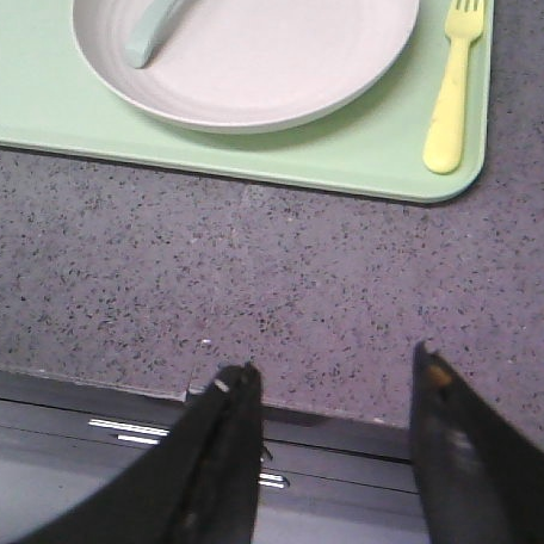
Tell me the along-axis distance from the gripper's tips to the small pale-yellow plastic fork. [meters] 0.330 m
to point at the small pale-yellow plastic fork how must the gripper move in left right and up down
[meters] Right by 0.091 m; up by 0.071 m
